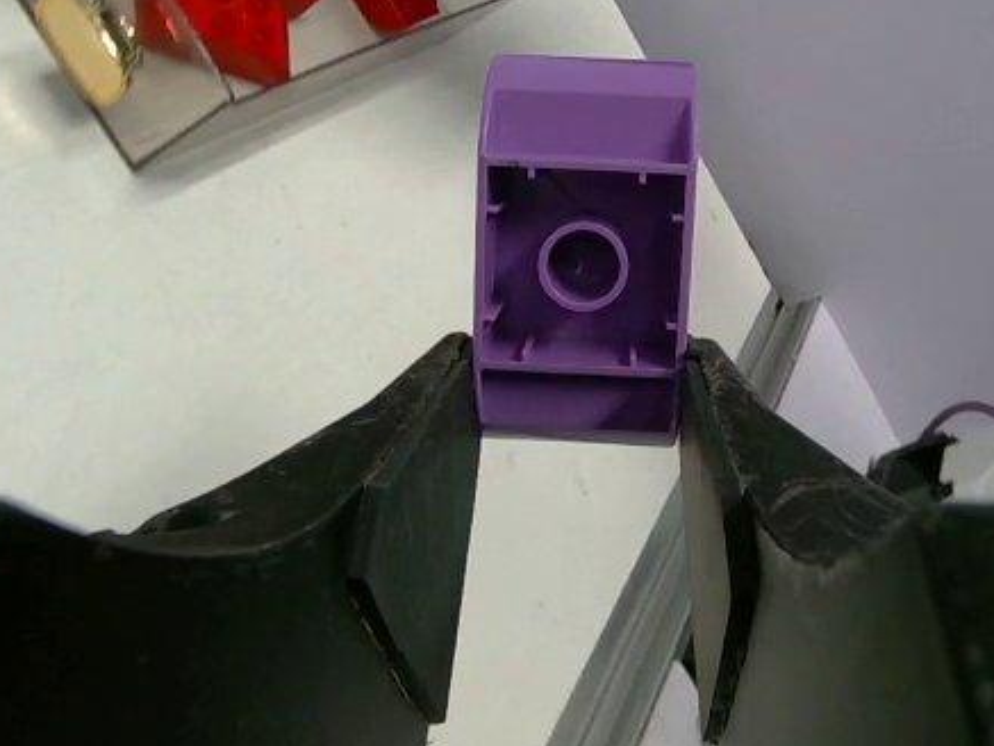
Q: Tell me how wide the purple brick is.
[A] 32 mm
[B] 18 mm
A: A
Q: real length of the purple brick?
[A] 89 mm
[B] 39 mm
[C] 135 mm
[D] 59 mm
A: D
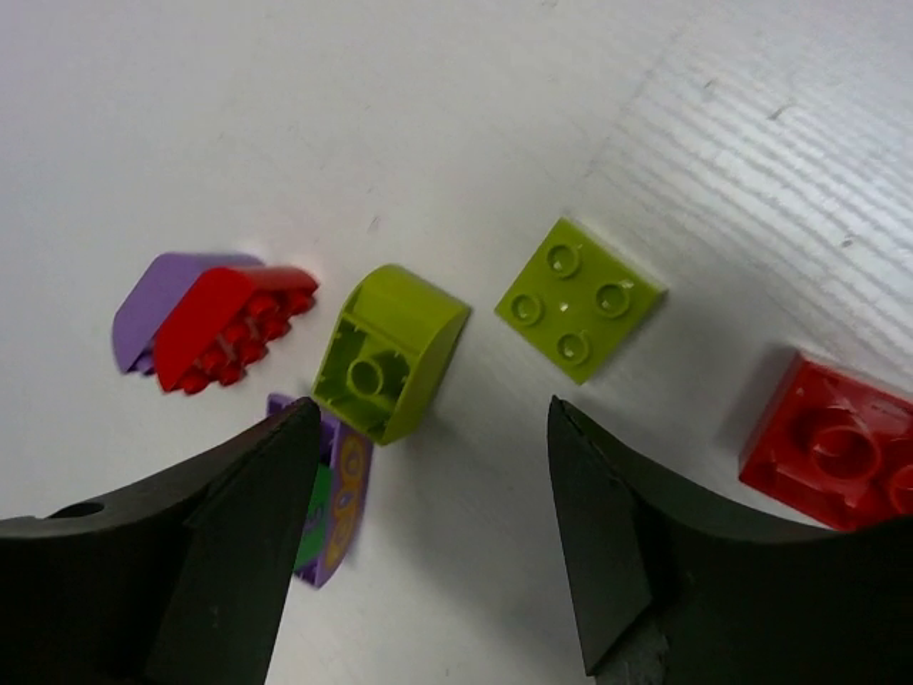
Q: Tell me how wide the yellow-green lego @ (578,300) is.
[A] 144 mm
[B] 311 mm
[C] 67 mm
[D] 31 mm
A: D
